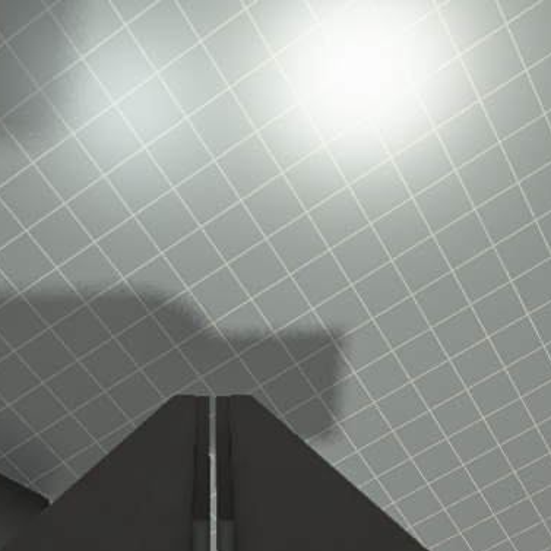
Q: In order to align with the spot at (133, 56), should the arm translate left or right?
A: For the spot at (133, 56), it's left.
Q: What advance is still needed to bring the fingertips level with the spot at (133, 56)? Use inches.
A: Approx. 0.7 inches.
Q: how far in front of the tool tip is the spot at (217, 12), along the approach
Use inches.
A: 0.8 inches from the fingertips.
Q: Homework: given the wrist camera view, must the robot's hand move up or down to point directly at the spot at (133, 56)?
A: That's a move up.
